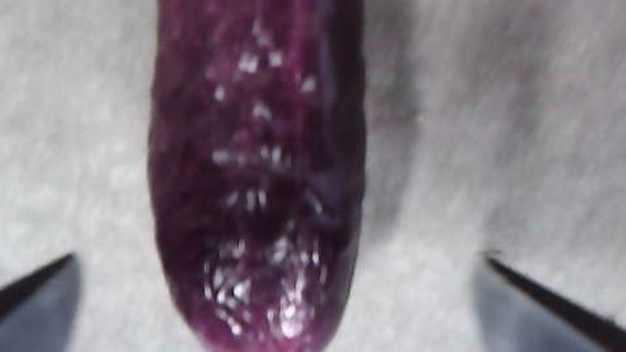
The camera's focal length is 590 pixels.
**Looking at this photo, what's the depth of the dark purple eggplant? In inches, please. A rough figure will do.**
4

